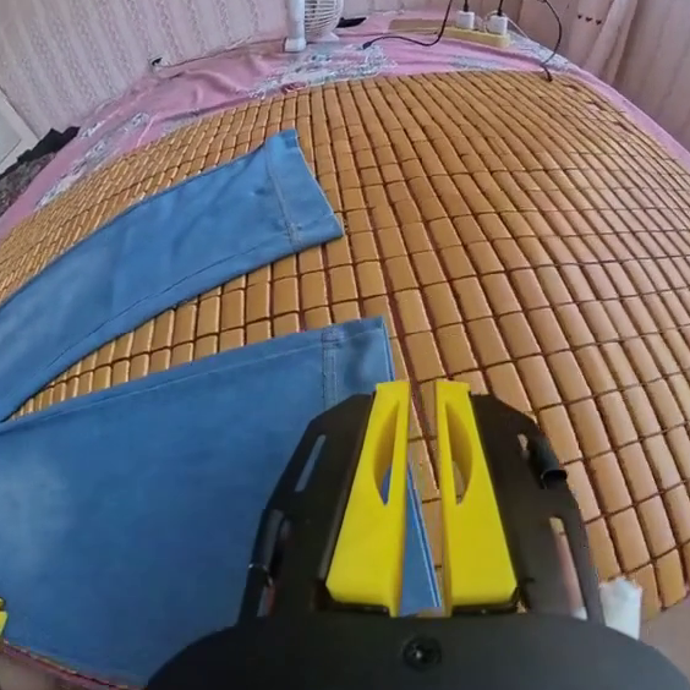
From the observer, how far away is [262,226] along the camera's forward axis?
340 mm

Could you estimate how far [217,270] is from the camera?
0.32 metres

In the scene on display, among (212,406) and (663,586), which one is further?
(212,406)

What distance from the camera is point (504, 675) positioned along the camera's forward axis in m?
0.03

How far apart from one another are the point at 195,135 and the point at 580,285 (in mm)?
666

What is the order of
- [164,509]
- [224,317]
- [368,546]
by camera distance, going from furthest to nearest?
1. [224,317]
2. [164,509]
3. [368,546]

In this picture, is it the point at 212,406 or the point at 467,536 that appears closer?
the point at 467,536

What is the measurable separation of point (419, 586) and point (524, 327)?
190 mm

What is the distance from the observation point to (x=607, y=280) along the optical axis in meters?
0.24

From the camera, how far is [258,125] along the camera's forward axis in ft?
1.66

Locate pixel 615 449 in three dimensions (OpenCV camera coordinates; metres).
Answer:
(0.174, 0.066, 0.169)

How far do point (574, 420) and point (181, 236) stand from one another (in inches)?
16.47

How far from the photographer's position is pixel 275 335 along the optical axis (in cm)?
26.8

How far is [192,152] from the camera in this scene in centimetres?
50.4

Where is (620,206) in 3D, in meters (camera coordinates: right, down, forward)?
(0.295, -0.168, 0.284)

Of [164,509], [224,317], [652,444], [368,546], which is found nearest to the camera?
[368,546]

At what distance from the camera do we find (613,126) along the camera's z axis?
0.38m

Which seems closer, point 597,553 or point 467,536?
point 467,536

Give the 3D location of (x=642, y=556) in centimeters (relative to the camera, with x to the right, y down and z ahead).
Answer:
(17.7, 12.9, 12.9)

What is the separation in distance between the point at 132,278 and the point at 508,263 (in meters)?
0.38

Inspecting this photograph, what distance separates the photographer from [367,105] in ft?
1.56

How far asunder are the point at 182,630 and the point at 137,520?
0.08 m

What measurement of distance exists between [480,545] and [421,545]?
13.7 cm
